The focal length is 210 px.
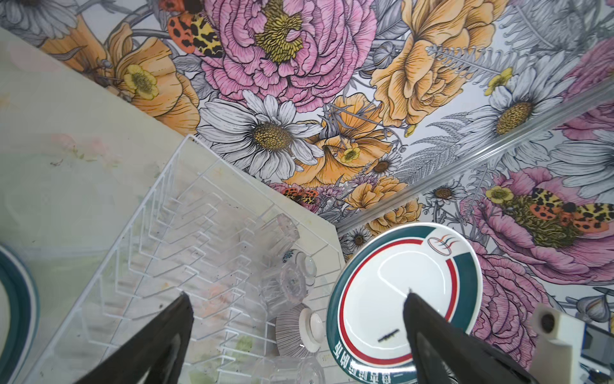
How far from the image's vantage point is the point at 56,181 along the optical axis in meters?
0.284

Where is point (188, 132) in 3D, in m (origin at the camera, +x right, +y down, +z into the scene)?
(-0.267, -0.119, 0.521)

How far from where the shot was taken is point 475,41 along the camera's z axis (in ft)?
1.580

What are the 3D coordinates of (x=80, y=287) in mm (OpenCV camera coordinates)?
(-259, 114, 255)

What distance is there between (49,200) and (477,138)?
3.355ft

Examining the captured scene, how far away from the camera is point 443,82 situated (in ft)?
1.782

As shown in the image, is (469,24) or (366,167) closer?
(469,24)

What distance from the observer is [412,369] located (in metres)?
0.250

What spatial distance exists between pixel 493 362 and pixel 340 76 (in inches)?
19.96

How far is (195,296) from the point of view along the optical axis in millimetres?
349

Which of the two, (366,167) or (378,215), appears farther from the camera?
(378,215)

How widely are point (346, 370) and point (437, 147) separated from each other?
0.704 m

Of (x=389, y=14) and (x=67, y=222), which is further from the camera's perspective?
(x=389, y=14)

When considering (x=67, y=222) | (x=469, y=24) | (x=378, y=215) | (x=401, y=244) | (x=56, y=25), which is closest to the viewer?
(x=401, y=244)

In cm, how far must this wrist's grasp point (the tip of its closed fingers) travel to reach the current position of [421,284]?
20.9

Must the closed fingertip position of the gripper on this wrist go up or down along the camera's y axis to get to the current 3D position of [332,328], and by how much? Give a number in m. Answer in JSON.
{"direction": "down", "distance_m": 0.083}

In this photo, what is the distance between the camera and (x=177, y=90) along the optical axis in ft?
1.467

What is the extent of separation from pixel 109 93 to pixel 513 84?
37.71 inches

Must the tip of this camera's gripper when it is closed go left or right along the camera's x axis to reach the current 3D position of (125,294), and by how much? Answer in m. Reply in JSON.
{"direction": "left", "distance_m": 0.225}

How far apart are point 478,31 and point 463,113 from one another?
0.216 m

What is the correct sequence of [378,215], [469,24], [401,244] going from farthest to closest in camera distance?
[378,215] → [469,24] → [401,244]

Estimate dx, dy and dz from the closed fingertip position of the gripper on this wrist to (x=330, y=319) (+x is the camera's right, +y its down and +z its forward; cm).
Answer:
(3.1, 7.3, 11.8)

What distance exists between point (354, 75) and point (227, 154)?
1.217 feet

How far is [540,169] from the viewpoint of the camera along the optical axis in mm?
652

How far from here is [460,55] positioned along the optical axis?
1.637ft

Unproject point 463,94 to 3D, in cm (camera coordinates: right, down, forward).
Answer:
(44.5, -22.7, 58.1)
